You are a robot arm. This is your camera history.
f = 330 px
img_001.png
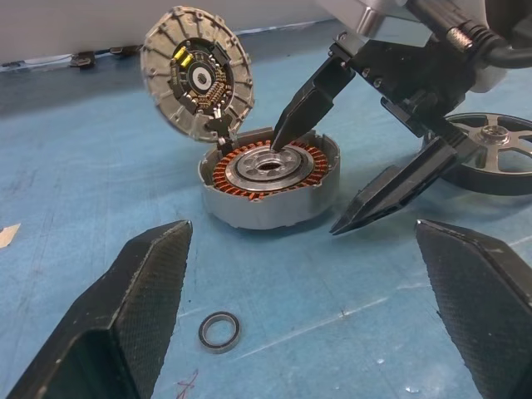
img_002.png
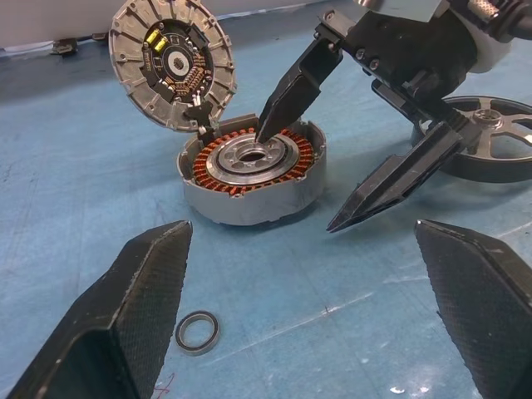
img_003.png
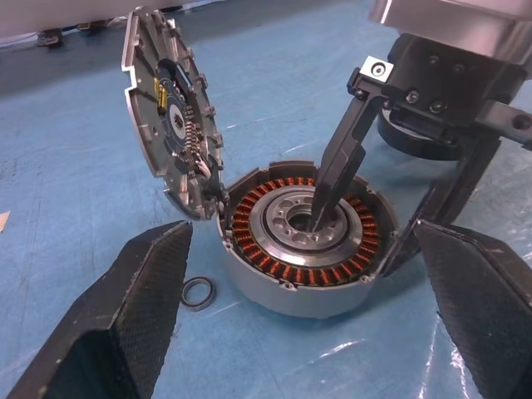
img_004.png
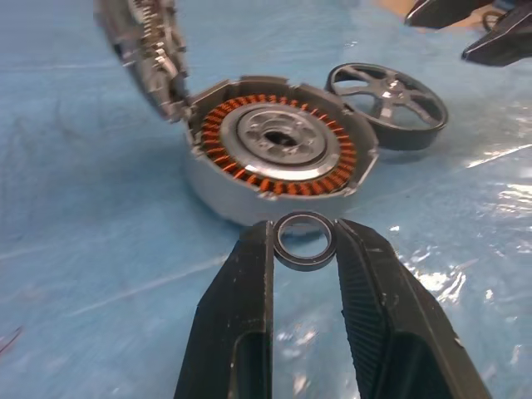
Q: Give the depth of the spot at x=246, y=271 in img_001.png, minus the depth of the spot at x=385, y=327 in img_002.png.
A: 4.7 cm.
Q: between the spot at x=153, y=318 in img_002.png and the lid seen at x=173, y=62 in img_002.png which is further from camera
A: The lid seen at x=173, y=62 in img_002.png.
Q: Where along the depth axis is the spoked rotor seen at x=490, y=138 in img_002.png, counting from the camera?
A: Roughly 20.1 cm.
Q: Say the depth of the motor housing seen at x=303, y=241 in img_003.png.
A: Roughly 16.8 cm.
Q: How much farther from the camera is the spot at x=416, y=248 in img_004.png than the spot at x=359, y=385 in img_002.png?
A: 3.5 cm.
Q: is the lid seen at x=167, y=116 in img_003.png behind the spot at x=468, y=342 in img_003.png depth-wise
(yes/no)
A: Yes.
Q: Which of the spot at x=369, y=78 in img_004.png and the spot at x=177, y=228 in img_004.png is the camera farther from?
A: The spot at x=369, y=78 in img_004.png.
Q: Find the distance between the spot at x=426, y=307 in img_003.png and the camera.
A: Roughly 15.7 cm.
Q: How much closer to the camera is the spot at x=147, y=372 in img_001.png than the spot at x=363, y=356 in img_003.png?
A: 7.7 cm.
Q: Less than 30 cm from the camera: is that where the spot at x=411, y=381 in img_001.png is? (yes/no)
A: Yes.
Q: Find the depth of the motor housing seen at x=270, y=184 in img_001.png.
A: Roughly 20.6 cm.
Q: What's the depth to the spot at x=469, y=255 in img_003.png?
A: Roughly 7.5 cm.
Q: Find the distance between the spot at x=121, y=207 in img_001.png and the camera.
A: Roughly 25.0 cm.
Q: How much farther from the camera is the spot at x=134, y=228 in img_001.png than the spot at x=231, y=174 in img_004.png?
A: 8.4 cm.
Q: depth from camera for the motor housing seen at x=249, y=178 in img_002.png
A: Roughly 19.5 cm.
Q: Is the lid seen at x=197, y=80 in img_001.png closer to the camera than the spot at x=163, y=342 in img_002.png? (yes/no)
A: No.
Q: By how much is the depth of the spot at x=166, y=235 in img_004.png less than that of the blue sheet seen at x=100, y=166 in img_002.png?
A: 13.5 cm.
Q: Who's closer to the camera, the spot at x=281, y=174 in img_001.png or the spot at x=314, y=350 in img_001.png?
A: The spot at x=314, y=350 in img_001.png.
